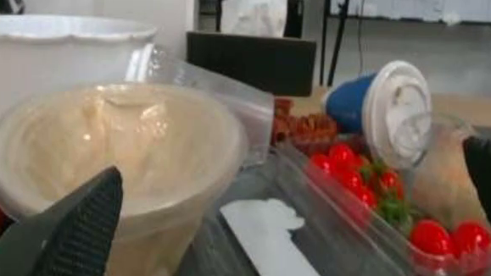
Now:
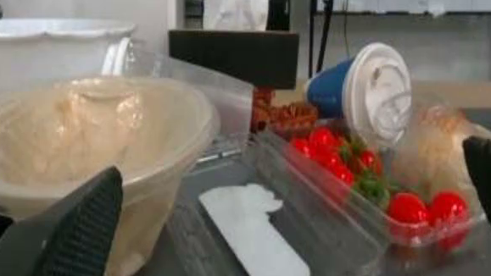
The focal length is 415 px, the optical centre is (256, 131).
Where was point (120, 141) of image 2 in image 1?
[144, 150]
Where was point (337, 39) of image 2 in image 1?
[350, 43]
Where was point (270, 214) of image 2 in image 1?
[291, 232]
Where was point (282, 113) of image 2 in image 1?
[301, 125]
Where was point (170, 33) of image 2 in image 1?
[189, 35]
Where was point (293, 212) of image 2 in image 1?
[315, 232]
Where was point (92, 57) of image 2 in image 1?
[117, 61]
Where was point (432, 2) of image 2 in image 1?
[447, 10]
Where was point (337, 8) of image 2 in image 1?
[351, 12]
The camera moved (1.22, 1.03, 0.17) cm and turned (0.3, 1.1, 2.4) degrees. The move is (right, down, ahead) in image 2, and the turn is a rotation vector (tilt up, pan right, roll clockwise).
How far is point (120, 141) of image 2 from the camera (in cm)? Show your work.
Match in image 1: (144, 150)
Lens distortion: small
With the camera's turn undone = (144, 150) rotated by (-0.3, -1.1, -2.4) degrees = (136, 157)
Disparity in x = 136 - 120 = 16 px
Pixels from centre = 136 - 256 = -120 px
Depth = (focal length * move right - pixels from centre * move ahead) / disparity = (415 * 1.22 - (-120) * 0.17) / 16 = (506.3 - (-20.4)) / 16 = 526.7 / 16 = 32.9 cm
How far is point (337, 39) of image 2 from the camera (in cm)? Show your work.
Match in image 1: (350, 43)
Lens distortion: small, but non-square pixels can throw off triangulation
Estimated depth: about 297.5 cm
